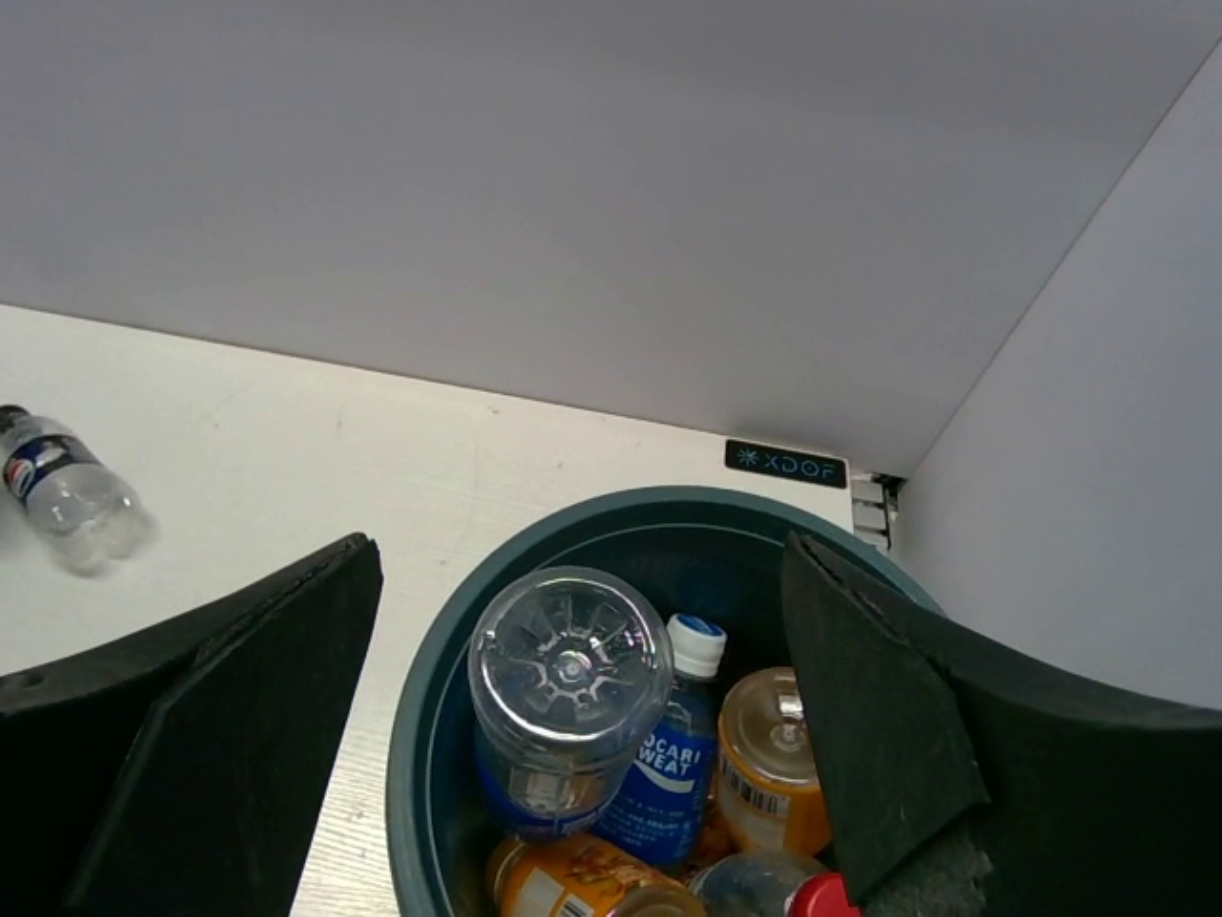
Quick check: width of the bottle @ (569,667)? Answer: Maybe 6.0 centimetres.
I need to know which is nearer the camera, the blue label @ (652,820) or the red cap @ (825,887). Answer: Should be the red cap.
whats closer to the camera the bottle @ (569,667) or the bin @ (697,549) Answer: The bottle is in front.
